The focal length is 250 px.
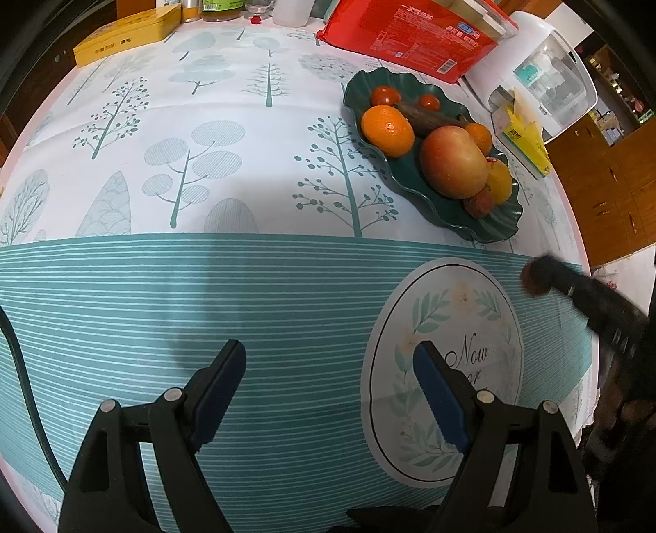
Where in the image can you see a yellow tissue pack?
(526, 143)

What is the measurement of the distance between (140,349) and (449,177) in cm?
25.0

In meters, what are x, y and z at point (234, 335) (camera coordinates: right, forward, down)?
(-0.053, 0.136, 0.033)

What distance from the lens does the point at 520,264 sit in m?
0.239

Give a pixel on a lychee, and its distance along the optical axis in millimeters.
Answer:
(479, 202), 194 millimeters

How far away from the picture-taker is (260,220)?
157mm

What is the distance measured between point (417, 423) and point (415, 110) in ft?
0.878

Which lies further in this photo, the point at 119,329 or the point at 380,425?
the point at 380,425

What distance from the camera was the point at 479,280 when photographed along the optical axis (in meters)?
0.205

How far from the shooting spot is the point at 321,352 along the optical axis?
148 mm

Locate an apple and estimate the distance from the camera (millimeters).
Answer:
(453, 162), 165 millimeters

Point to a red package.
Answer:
[410,37]

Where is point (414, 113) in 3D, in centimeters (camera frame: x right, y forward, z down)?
(8.3, 19.0, -15.4)

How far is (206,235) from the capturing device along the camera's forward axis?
144 millimetres

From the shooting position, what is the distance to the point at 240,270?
5.75 inches

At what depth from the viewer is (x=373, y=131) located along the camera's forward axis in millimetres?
163

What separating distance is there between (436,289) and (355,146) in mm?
141

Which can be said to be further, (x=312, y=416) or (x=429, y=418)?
(x=429, y=418)

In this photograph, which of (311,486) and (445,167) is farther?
(445,167)

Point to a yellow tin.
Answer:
(126, 32)

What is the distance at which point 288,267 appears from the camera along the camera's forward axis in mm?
156

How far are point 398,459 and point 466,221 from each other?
21.0 cm

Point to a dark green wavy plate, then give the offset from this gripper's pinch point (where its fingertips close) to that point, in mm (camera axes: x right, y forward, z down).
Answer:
(497, 229), offset (175, 81, -85)
